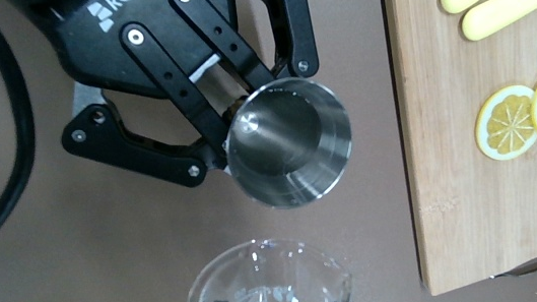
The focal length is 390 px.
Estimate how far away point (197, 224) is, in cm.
30.5
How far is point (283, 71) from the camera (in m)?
0.163
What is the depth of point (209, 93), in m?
0.270
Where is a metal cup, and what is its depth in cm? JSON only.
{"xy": [289, 135], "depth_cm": 16.0}
